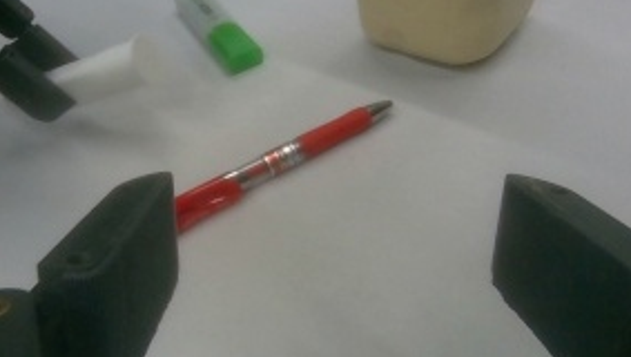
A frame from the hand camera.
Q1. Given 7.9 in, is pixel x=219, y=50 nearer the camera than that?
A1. no

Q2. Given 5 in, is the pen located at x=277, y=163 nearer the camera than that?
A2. no

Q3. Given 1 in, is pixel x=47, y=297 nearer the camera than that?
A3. no

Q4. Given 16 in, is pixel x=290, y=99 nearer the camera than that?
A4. yes

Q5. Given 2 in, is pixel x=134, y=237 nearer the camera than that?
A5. no

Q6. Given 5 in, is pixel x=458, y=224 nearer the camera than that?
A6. no

